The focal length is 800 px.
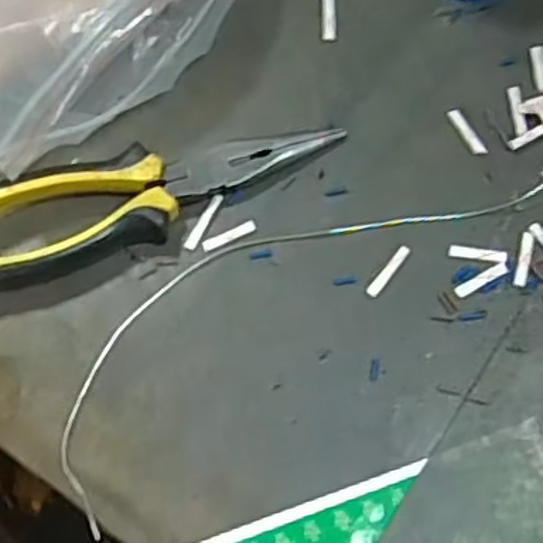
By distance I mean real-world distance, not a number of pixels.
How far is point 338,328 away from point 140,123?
0.142 metres

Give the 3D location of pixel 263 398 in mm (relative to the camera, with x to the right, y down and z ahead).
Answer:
(-3, 55, 358)

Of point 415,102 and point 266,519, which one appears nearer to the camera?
point 266,519

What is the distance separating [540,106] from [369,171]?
0.097 meters

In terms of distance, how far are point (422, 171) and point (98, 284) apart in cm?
16.6

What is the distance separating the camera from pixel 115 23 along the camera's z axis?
1.156 ft

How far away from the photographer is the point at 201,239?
1.261 ft

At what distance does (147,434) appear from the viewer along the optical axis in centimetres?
35.2

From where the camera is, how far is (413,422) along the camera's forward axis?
35.6 centimetres

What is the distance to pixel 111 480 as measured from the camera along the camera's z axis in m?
0.345

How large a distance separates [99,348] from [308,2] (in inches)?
8.58

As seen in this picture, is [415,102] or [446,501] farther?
[415,102]

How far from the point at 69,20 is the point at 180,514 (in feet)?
0.715

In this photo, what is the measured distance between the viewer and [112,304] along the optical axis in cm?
37.4

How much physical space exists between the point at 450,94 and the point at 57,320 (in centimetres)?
22.6

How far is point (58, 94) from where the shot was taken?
0.349m

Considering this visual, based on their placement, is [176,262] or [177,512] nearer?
[177,512]

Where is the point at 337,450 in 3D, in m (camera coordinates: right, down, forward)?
(0.028, 0.076, 0.351)

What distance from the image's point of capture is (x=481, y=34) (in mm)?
427

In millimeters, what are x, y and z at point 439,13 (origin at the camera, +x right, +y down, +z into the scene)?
(92, -142, 433)

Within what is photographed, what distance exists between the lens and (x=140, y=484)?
0.345 meters
